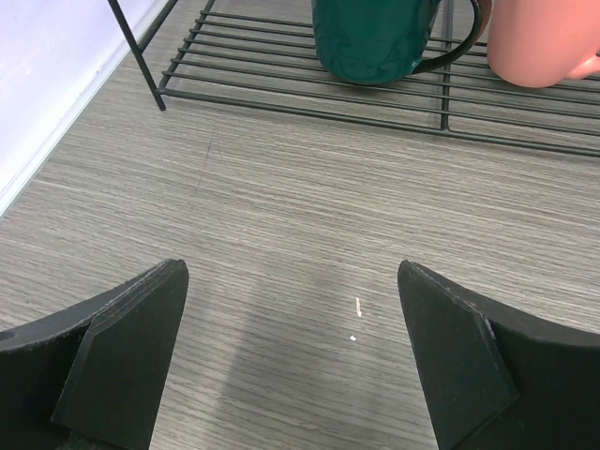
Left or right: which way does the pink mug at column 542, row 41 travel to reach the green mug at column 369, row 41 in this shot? left
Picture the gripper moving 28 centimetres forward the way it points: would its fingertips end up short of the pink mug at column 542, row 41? nope
